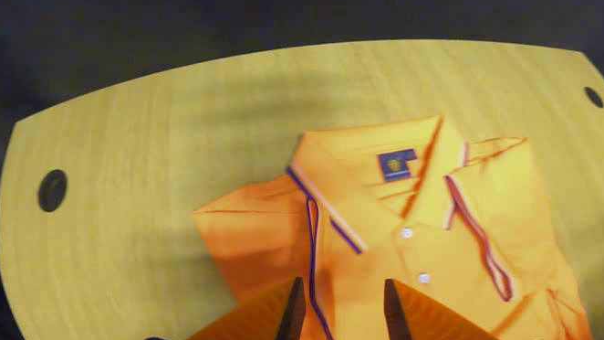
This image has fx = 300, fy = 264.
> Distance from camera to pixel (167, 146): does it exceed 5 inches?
yes
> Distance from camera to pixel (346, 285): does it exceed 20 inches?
no
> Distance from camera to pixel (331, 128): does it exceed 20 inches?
no
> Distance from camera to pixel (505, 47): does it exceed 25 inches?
no
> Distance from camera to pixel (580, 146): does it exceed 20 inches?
no
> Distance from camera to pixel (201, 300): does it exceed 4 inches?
yes
